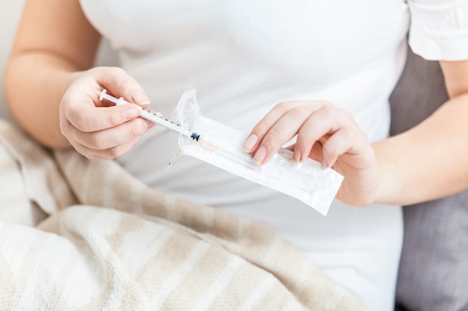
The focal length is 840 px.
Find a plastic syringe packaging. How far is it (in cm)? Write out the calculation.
Pixel: (242, 163)
Edge pixels: (172, 117), (333, 198)
Span in the image = sqrt((333 - 172)**2 + (198 - 117)**2) = 180 px
Real span ~ 15.1 cm
Depth = focal length * real span / span in the image = 840 * 15.1 / 180 = 70.5 cm
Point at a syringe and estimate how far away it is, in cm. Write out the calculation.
Pixel: (155, 118)
Edge pixels: (101, 92), (211, 146)
Span in the image = sqrt((211 - 101)**2 + (146 - 92)**2) = 123 px
Real span ~ 10.2 cm
Depth = focal length * real span / span in the image = 840 * 10.2 / 123 = 69.7 cm
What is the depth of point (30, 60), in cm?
90.3
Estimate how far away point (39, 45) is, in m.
0.916
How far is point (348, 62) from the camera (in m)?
0.797
